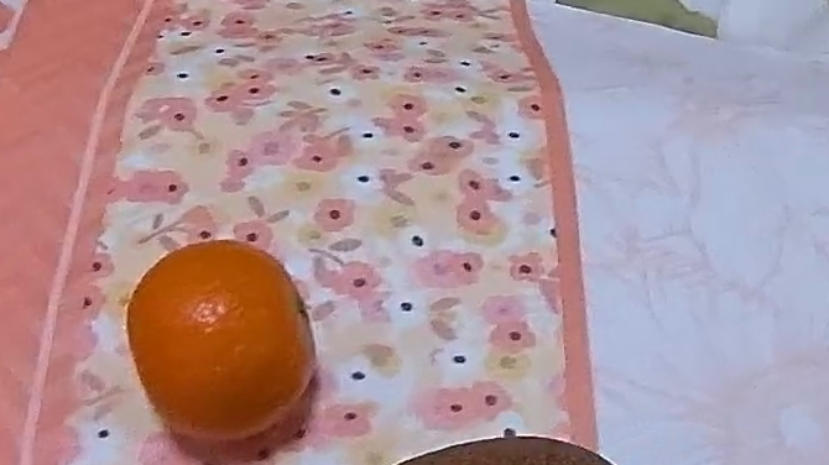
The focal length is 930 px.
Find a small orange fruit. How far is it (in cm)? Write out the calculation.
Pixel: (220, 343)
Edges: (189, 245), (252, 435)
Apparent size = √((252 - 189)² + (435 - 245)²) = 200 px
True size ≈ 3.6 cm
Depth = focal length · true size / apparent size = 930 · 3.6 / 200 = 16.7 cm
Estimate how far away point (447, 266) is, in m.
0.20
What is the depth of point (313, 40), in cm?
23.9
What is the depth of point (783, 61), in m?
0.28
